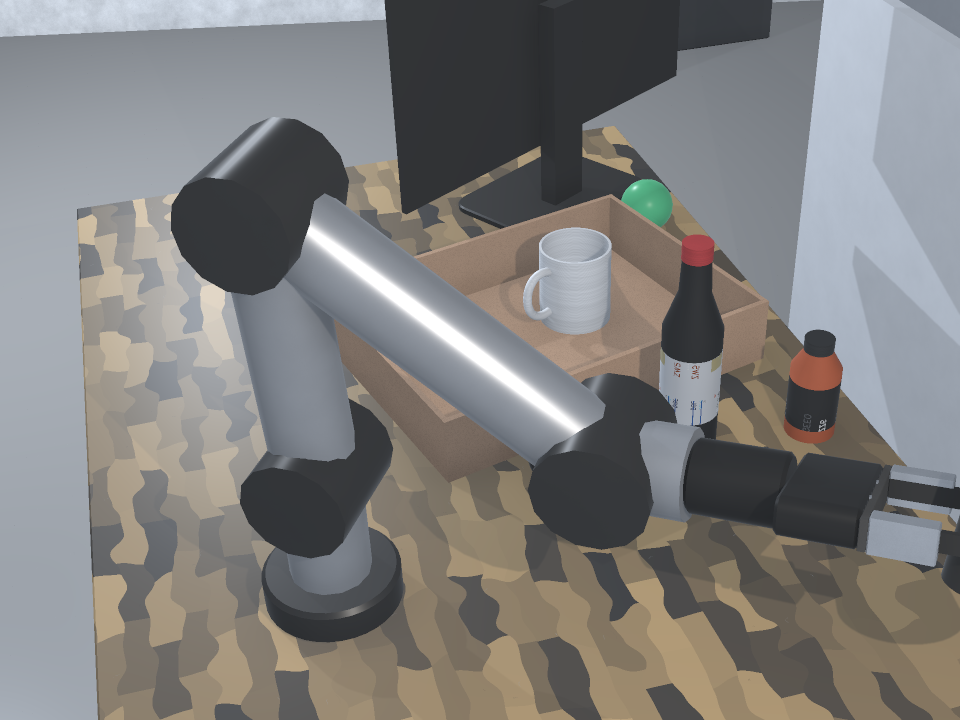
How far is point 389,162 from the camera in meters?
1.921

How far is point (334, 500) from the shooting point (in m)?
1.057

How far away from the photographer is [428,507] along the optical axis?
1294mm

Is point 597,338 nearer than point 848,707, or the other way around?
point 848,707

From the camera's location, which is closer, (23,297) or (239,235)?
(239,235)

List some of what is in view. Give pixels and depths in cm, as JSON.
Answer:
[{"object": "bottle", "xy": [813, 389], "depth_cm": 131.4}, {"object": "ball", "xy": [649, 200], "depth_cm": 168.0}]

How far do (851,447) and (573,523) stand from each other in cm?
44.8

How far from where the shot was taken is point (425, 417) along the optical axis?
132.2 cm

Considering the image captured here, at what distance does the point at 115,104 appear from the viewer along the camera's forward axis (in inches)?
152.11

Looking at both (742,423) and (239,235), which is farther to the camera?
(742,423)

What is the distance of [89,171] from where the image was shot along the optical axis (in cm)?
350.5

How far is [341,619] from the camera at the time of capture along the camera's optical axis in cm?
113.4

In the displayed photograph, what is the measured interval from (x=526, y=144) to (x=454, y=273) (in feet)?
0.795

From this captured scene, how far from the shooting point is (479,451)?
52.11 inches

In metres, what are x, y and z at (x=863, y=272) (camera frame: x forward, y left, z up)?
(2.019, -0.582, 0.133)

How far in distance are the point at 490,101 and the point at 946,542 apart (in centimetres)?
91.5

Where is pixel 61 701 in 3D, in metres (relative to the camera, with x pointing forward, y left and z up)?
(2.008, 0.632, -0.516)

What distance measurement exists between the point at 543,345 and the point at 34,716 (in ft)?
3.395
